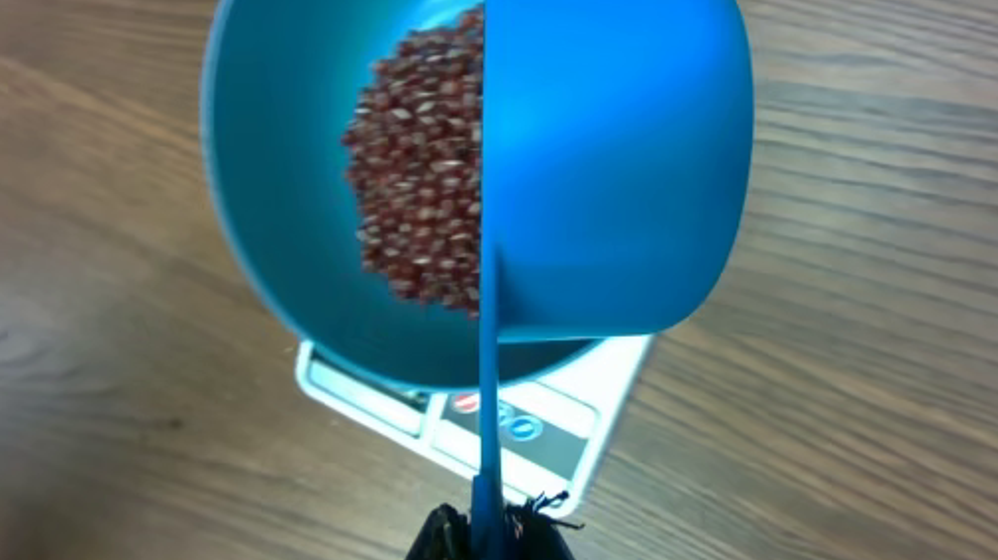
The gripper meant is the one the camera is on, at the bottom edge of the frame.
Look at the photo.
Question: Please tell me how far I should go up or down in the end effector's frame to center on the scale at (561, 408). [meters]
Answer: down 0.083 m

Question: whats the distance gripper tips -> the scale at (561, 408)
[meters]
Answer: about 0.184 m

